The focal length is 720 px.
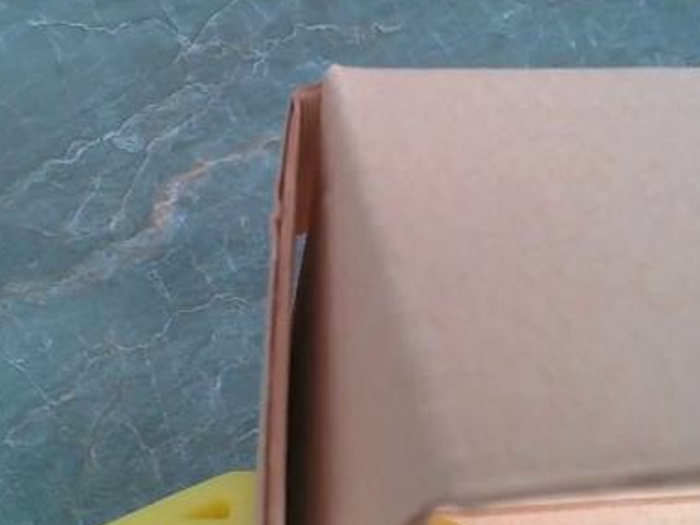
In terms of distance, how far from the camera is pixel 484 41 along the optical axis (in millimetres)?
322

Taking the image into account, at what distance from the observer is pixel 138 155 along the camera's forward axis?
0.814ft

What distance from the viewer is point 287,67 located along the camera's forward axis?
28.1 cm

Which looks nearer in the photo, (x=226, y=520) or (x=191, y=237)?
(x=226, y=520)

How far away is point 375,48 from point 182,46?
81mm

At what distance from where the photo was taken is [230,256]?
9.86 inches

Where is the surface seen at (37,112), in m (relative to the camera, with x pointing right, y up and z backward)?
(-0.108, 0.052, -0.239)

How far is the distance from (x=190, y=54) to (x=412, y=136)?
198 millimetres

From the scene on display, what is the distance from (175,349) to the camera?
0.23 meters

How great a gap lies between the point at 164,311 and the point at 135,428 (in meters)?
0.04

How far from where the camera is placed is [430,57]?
30.8cm

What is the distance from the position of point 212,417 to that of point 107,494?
4.0cm

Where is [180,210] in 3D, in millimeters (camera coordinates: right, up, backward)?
(-59, 18, -248)

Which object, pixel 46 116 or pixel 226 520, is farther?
pixel 46 116

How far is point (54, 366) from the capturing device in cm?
21.9

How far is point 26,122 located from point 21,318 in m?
0.07

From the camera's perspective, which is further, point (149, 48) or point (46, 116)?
point (149, 48)

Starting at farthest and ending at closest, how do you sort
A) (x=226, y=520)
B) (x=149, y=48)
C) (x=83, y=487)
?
(x=149, y=48) > (x=83, y=487) > (x=226, y=520)

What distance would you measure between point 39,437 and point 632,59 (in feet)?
1.00

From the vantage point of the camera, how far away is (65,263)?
0.23 metres

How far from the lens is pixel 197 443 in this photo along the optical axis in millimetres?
229

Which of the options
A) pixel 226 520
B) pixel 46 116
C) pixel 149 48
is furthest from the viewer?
pixel 149 48

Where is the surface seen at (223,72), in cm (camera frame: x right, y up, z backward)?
(-4.8, 7.2, -27.0)
